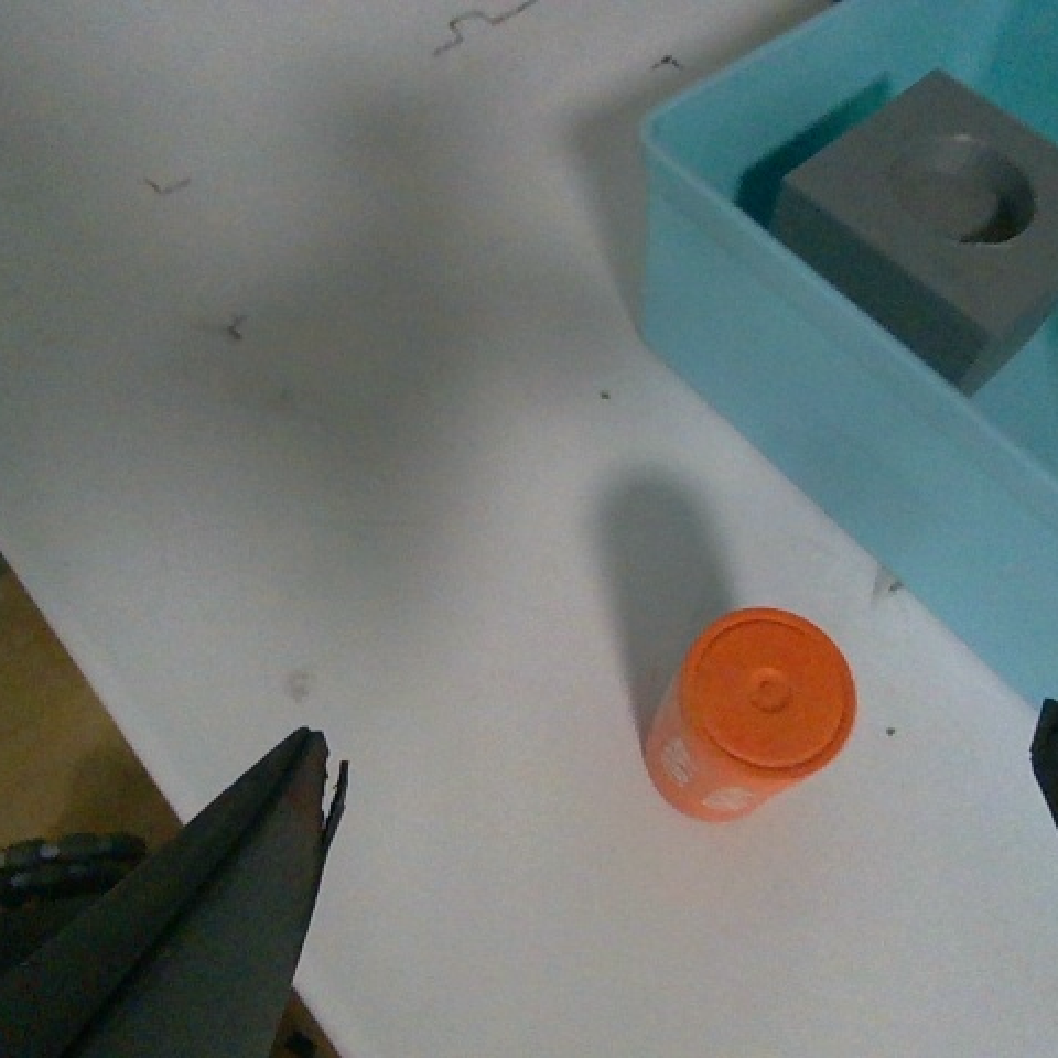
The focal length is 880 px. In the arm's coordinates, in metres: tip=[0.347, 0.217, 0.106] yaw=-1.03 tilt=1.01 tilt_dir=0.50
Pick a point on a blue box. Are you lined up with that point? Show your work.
Blue box: pixel (984, 497)
Where the gripper would land if lowered vertically: (549, 901)
Gap right in the picture ≈ 0.116 m
Gap up in the picture ≈ 0.103 m
Picture right, in the arm's axes = (cos(yaw), sin(yaw)) = (cos(-1.03), sin(-1.03)) = (0.515, -0.857)
Picture up, in the arm's axes = (-sin(yaw), cos(yaw)) = (0.857, 0.515)
Move = gap right × picture right + gap up × picture up = 0.116 × (0.515, -0.857) + 0.103 × (0.857, 0.515) = (0.148, -0.046) m
Goal = tip + move = (0.347, 0.217) + (0.148, -0.046) = (0.495, 0.171) m
Length of the move = √(0.148² + (-0.046)²) = 0.155 m
Lined up (within 0.02 m)? 0.155 ≥ 0.02, so no
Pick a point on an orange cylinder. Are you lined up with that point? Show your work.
Orange cylinder: pixel (754, 717)
Where the gripper would land if lowered vertically: (549, 901)
Gap right in the picture ≈ 0.045 m
Gap up in the picture ≈ 0.037 m
Picture right, in the arm's axes = (cos(yaw), sin(yaw)) = (cos(-1.03), sin(-1.03)) = (0.515, -0.857)
Picture up, in the arm's axes = (-sin(yaw), cos(yaw)) = (0.857, 0.515)
Move = gap right × picture right + gap up × picture up = 0.045 × (0.515, -0.857) + 0.037 × (0.857, 0.515) = (0.055, -0.020) m
Goal = tip + move = (0.347, 0.217) + (0.055, -0.020) = (0.402, 0.197) m
Length of the move = √(0.055² + (-0.020)²) = 0.059 m
Lined up (within 0.02 m)? 0.059 ≥ 0.02, so no
